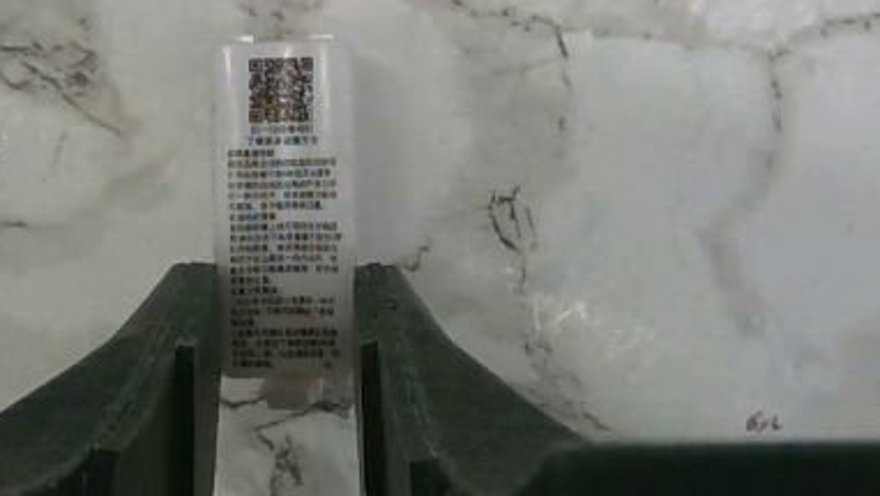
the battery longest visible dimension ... 5 centimetres
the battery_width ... 2 centimetres
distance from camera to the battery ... 14 centimetres
